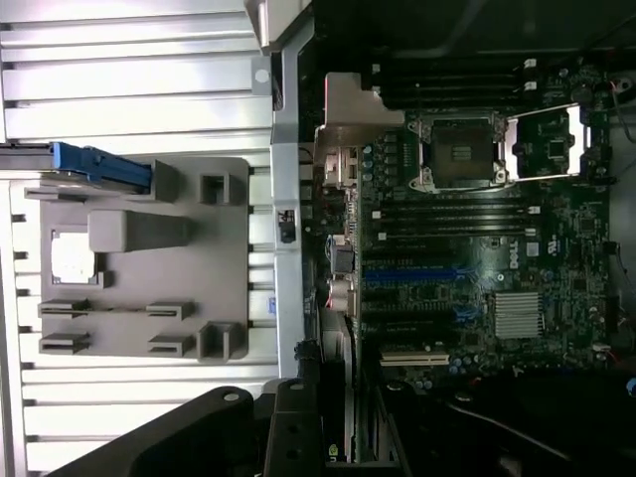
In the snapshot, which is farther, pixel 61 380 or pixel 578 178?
pixel 61 380

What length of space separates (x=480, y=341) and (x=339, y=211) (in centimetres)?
18.5

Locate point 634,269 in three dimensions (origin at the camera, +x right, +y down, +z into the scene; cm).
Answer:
(30.9, 2.6, 37.7)

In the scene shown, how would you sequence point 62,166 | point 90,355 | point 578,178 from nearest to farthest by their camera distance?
point 62,166
point 578,178
point 90,355

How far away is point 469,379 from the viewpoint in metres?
0.373

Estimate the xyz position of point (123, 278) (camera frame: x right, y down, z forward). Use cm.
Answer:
(-19.8, 3.6, 39.8)

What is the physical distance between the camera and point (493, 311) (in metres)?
0.373

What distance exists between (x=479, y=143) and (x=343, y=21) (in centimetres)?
16.8

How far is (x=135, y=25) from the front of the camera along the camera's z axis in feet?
1.295

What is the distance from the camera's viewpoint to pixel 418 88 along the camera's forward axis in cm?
36.6

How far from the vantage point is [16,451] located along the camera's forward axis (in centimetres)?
41.6

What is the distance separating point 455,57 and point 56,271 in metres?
0.439

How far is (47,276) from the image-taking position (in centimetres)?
39.9

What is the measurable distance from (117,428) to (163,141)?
0.305m

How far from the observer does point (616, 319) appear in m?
0.368

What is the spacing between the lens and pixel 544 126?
14.43 inches

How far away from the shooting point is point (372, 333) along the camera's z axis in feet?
1.243

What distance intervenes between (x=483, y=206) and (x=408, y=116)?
110 mm

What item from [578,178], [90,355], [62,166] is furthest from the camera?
[90,355]

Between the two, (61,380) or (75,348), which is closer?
(75,348)

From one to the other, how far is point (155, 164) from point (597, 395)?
44.6 centimetres

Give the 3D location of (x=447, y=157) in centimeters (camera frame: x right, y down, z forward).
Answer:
(12.3, -8.1, 36.8)

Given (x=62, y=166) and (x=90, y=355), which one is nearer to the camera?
(x=62, y=166)
